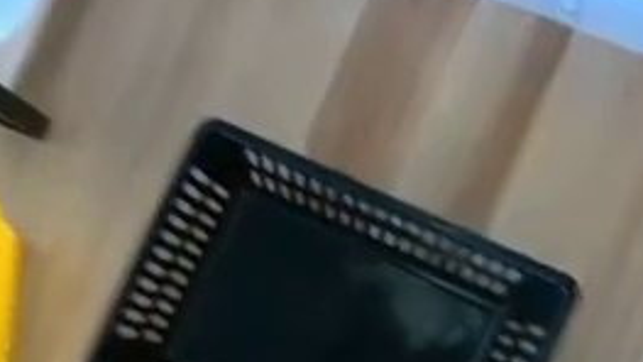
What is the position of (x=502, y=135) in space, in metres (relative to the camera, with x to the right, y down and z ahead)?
(0.079, -0.019, 0.363)

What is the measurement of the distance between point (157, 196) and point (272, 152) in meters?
0.08

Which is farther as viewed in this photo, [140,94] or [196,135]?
[140,94]

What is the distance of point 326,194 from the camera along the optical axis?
0.32 metres

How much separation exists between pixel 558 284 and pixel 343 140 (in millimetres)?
120

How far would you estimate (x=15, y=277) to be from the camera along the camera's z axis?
0.35m

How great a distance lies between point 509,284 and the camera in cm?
31.6

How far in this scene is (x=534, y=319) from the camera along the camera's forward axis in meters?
0.31

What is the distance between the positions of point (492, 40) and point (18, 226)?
235 mm

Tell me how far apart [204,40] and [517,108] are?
0.478 feet

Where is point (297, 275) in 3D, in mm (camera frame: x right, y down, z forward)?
(-12, 43, 355)

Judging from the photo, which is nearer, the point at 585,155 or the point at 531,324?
the point at 531,324

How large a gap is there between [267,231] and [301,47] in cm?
8.6

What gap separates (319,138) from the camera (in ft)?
1.20

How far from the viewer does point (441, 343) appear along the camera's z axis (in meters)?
0.35

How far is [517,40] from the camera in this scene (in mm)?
369

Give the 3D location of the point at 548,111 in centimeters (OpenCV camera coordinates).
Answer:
(9.9, -2.9, 36.4)

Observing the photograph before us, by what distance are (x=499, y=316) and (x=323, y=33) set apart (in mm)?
150

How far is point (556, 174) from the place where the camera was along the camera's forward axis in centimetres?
35.9

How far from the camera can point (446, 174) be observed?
1.185 ft
